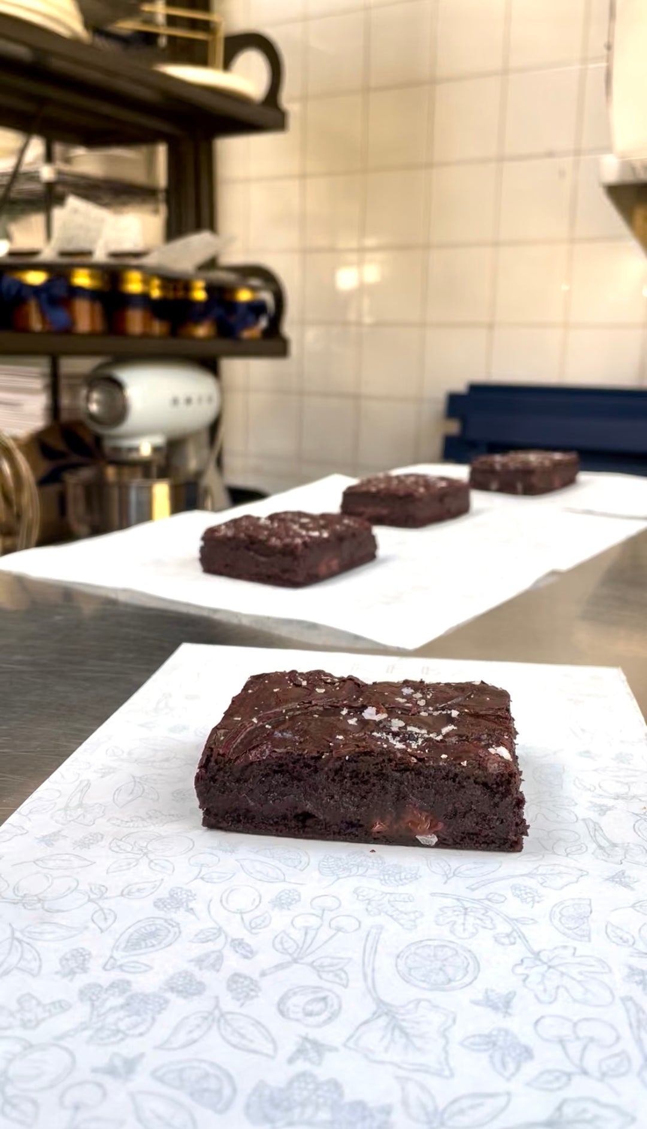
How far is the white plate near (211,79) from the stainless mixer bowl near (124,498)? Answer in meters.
It comes to 0.76 m.
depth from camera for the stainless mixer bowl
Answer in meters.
I'd estimate 2.53 m.
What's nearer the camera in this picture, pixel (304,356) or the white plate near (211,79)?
The white plate near (211,79).
